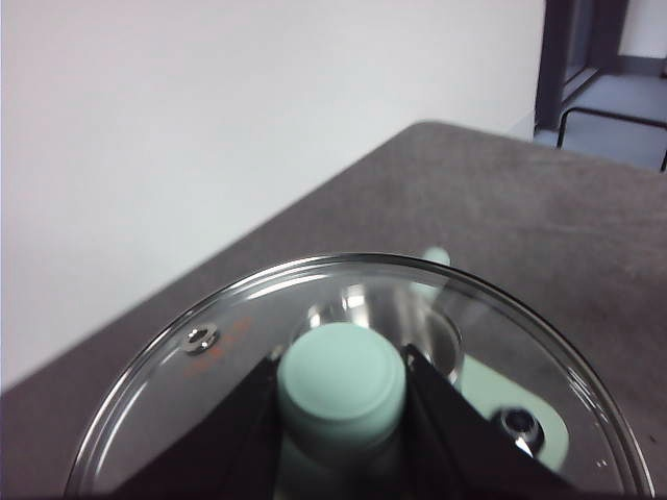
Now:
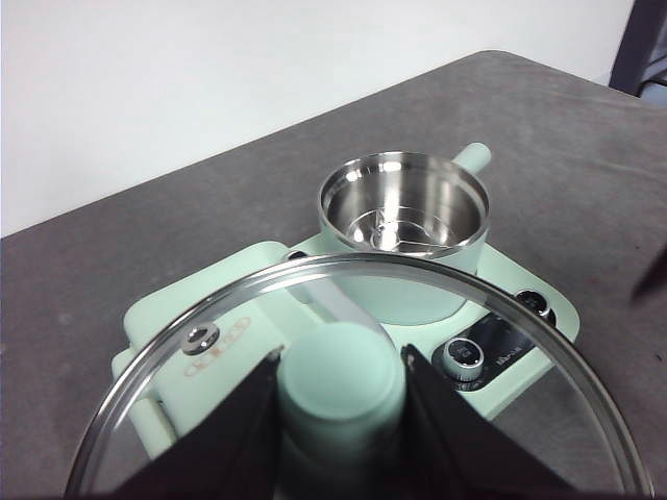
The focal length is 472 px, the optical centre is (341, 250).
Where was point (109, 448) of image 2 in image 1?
moved
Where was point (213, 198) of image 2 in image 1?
hidden
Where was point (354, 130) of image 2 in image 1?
[309, 230]
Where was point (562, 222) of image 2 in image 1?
[529, 300]
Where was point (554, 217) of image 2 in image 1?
[520, 295]
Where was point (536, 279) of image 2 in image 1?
[520, 390]
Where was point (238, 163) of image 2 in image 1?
[197, 288]
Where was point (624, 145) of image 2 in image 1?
[568, 203]
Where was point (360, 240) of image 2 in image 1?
hidden
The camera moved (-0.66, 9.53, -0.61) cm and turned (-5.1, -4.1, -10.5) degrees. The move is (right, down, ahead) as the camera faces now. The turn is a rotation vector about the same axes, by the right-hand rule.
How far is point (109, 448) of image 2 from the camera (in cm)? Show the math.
Same point in image 1: it moved, so can't triangulate
Estimated depth ≈ 15.0 cm
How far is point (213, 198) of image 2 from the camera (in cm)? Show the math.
Same point in image 1: hidden, so can't triangulate
Estimated depth ≈ 67.9 cm
